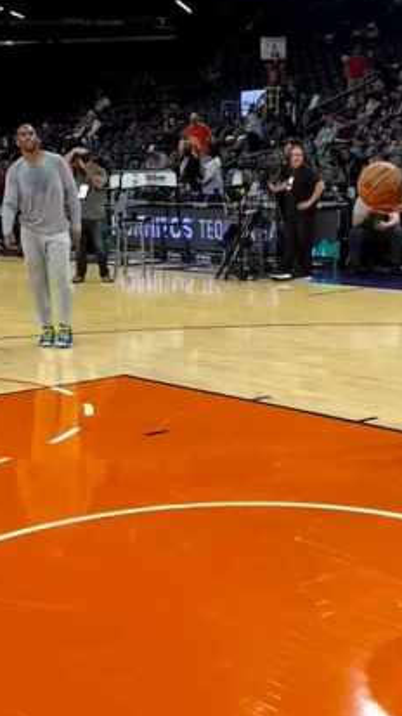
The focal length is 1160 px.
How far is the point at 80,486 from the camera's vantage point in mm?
4927

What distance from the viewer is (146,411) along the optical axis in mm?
6370

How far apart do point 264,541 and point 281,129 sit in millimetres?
18691

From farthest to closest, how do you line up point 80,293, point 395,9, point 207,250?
point 395,9 → point 207,250 → point 80,293

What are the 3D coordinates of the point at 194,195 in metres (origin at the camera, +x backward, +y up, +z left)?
(-17.04, 2.39, 0.09)

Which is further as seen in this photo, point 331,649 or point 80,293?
point 80,293

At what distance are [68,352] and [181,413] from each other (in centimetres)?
234

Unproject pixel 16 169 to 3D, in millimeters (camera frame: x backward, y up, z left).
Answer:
(-8388, 1357, 1321)

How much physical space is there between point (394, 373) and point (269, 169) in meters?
10.5

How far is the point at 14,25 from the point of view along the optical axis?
1314 inches

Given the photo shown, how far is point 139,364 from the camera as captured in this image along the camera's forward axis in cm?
789

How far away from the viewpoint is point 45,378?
293 inches

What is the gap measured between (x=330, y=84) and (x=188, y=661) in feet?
77.5

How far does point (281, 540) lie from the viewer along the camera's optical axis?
13.8ft

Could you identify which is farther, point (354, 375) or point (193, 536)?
point (354, 375)

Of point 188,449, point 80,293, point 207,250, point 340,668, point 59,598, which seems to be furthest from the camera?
point 207,250

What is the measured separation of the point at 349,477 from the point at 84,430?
1579 millimetres

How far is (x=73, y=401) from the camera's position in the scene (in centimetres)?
671

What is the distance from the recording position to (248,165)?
18.9 meters

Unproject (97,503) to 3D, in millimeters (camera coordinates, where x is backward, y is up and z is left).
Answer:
(-4676, -580, 410)

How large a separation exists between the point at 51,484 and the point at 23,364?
10.2ft

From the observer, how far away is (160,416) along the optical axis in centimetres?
623

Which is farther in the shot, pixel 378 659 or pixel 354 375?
pixel 354 375
